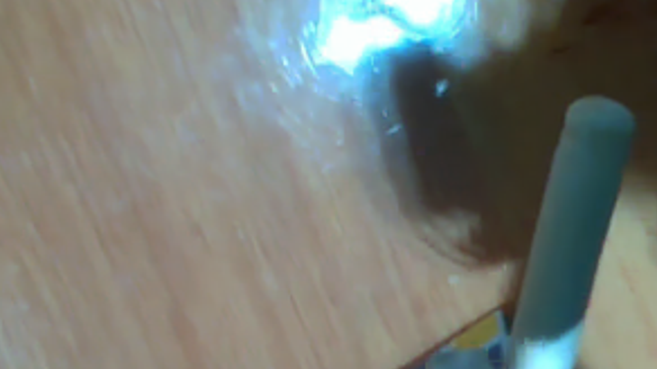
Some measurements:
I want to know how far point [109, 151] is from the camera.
29.3 centimeters
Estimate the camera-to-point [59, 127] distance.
29.2 centimeters
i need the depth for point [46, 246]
30.4 centimeters
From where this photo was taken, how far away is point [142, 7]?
27.9 centimeters
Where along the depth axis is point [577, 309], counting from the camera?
21.5 centimeters
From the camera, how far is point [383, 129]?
28.0 centimeters
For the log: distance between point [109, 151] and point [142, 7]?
4.2 centimeters
